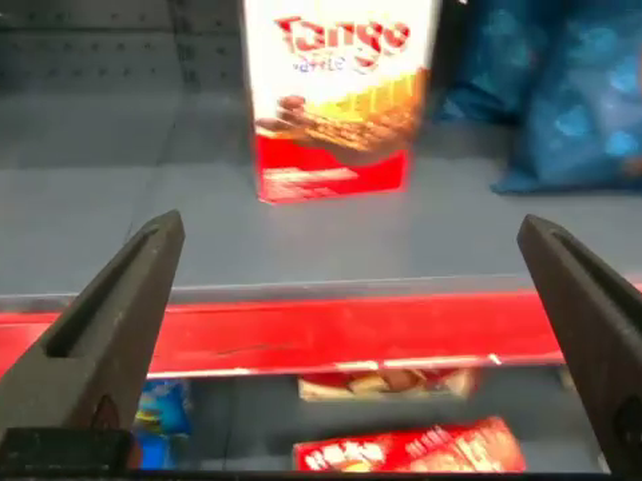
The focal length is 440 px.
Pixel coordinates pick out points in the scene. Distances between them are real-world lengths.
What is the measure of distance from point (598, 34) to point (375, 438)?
0.47 meters

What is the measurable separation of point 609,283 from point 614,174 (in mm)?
277

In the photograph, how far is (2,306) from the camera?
256mm

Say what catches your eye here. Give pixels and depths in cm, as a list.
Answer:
- blue bag [605, 92]: 29.5 cm
- wafer box [336, 92]: 29.4 cm

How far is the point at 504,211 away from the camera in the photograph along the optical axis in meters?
0.32

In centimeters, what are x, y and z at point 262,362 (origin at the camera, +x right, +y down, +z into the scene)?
(-3.6, 7.7, 27.3)

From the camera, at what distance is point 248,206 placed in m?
0.32

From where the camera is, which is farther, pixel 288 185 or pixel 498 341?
pixel 288 185

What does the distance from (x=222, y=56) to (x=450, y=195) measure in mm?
293

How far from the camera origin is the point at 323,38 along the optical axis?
272 mm

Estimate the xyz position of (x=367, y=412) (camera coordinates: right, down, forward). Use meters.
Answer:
(0.068, 0.252, 0.638)

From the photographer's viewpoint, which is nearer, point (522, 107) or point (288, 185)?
point (288, 185)

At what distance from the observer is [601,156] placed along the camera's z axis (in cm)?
30.4

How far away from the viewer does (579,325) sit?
3.67 inches

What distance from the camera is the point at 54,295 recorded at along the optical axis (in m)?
0.26

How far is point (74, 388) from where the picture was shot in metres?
0.07

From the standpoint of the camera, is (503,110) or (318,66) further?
(503,110)

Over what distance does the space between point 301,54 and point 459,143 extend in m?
0.18
